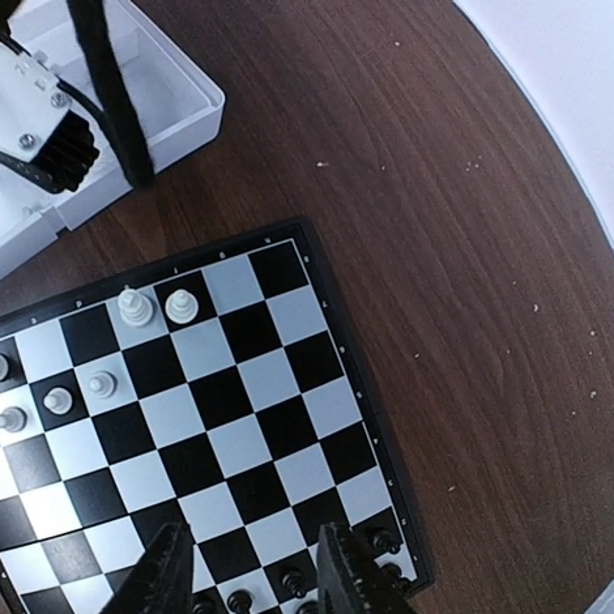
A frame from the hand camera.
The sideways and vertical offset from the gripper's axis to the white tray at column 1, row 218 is 17.5 cm to the left and 3.6 cm up.
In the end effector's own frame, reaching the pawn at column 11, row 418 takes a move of 14.3 cm to the left, 6.5 cm down and 12.4 cm forward.
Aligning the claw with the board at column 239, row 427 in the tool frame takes 0.7 cm to the left and 8.3 cm down.
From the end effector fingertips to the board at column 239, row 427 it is 17.1 cm.
